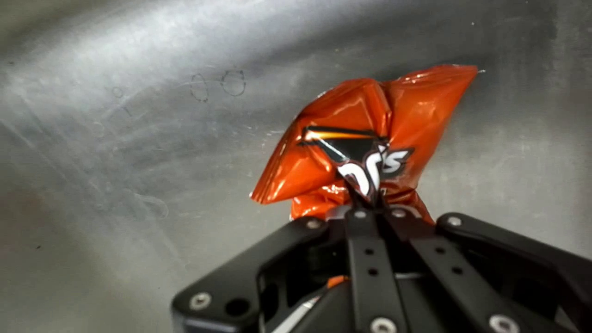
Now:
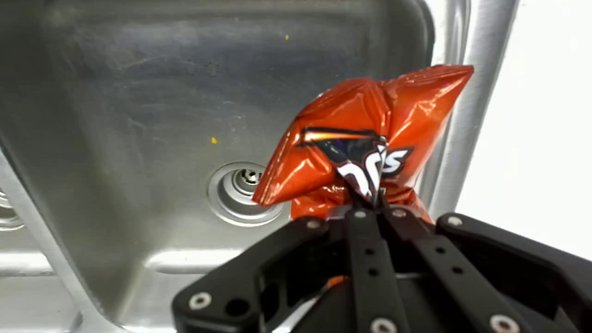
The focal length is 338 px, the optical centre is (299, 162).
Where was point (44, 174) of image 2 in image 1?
out of view
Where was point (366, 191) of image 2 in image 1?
moved
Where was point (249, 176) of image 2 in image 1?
hidden
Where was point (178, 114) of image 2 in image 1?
[204, 171]
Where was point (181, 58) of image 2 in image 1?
[183, 77]
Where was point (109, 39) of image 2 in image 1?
[67, 78]
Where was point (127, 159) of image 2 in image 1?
[154, 252]
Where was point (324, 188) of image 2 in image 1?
moved
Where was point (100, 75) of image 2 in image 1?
[75, 139]
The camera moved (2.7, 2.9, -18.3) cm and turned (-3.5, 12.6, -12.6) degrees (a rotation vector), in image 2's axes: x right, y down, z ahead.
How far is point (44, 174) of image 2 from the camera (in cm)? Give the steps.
In image 1: out of view, so can't triangulate
Depth by eye ≈ 34.1 cm
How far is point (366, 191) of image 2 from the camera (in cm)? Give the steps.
In image 1: it moved, so can't triangulate
Depth by eye ≈ 13.9 cm
